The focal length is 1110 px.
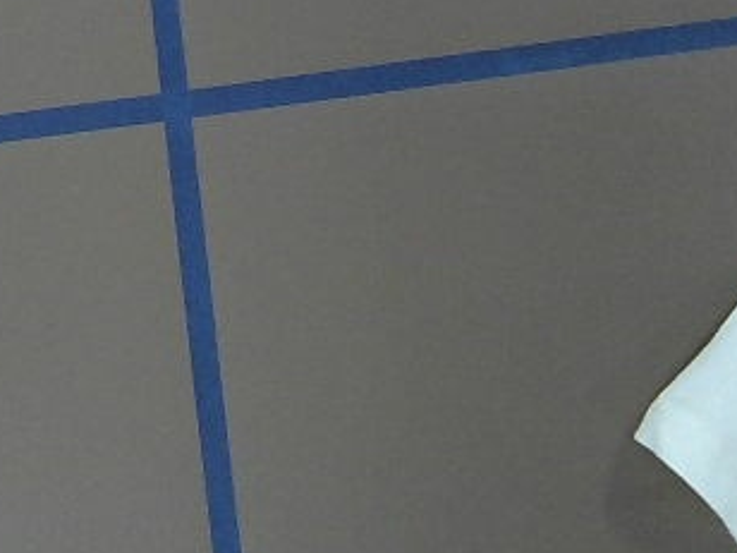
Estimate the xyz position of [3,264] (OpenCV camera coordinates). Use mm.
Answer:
(-129, -4, 386)

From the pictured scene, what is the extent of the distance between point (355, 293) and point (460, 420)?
2.24 inches

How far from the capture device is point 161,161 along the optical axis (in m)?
0.39

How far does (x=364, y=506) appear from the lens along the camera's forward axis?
0.40 metres

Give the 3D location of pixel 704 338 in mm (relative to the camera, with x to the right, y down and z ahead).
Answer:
(116, 21, 401)

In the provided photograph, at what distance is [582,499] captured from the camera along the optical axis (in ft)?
1.32

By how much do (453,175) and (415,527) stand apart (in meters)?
0.12

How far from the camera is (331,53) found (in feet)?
1.27

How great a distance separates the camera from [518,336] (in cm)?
39.7

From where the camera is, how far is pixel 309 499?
39.6cm

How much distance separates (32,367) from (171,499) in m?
0.07

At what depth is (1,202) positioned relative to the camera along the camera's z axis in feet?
1.26

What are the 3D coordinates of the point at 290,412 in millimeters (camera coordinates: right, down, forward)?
(-27, 47, 394)

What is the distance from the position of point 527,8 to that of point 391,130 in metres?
0.06

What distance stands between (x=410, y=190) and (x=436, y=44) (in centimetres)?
5.2

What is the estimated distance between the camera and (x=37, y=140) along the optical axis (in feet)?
1.26

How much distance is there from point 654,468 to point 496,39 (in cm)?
15.8

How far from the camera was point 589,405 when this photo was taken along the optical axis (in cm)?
40.0
